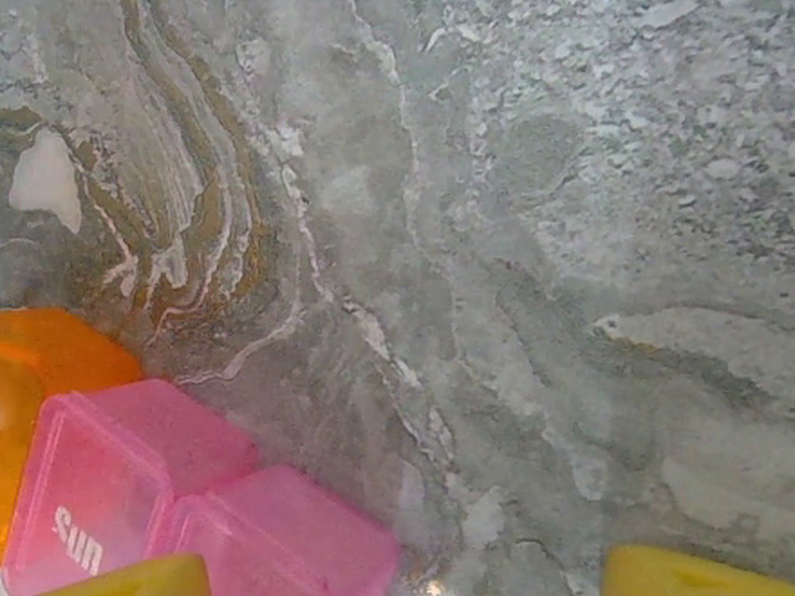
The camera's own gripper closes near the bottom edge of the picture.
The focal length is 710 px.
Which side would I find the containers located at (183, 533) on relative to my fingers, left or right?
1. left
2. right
1.
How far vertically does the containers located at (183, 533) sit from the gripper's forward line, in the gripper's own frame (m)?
up: 0.002 metres
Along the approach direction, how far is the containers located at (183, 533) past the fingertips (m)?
0.007 metres
